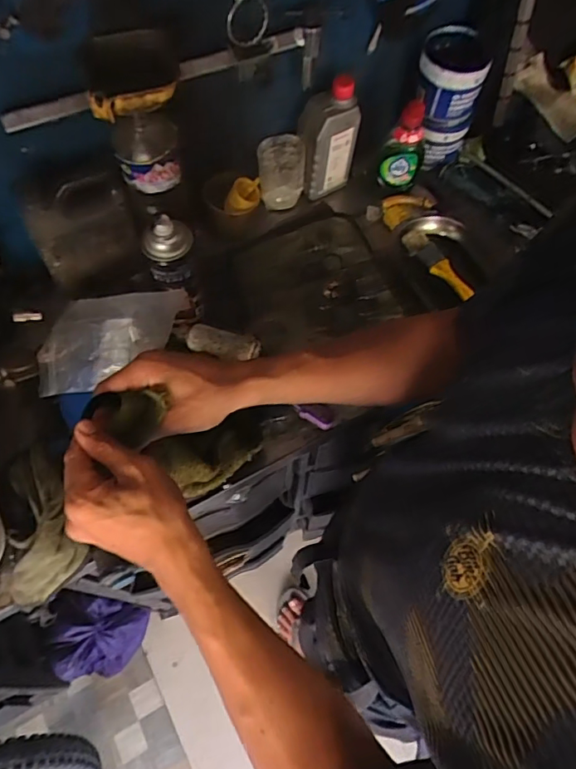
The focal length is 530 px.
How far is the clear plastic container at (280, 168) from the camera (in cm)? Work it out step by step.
Opposite edges: (279, 135), (286, 210)
True span ≈ 11.7 cm
Span in the image = √((286 - 279)² + (210 - 135)²) = 75 px
Distance = focal length × true span / span in the image = 530 × 11.7 / 75 = 82.7 cm
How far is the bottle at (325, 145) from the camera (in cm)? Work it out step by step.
Opposite edges: (333, 80), (345, 185)
True span ≈ 15.9 cm
Span in the image = √((345 - 333)² + (185 - 80)²) = 106 px
Distance = focal length × true span / span in the image = 530 × 15.9 / 106 = 79.5 cm
